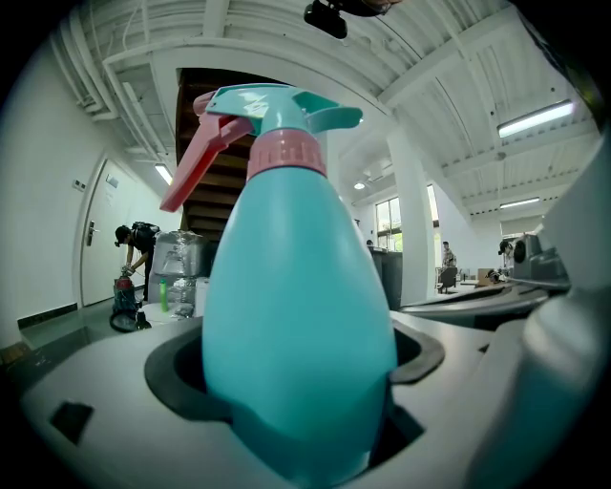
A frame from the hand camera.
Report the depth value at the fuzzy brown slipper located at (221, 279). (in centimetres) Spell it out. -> not in view
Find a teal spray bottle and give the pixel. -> (296, 314)
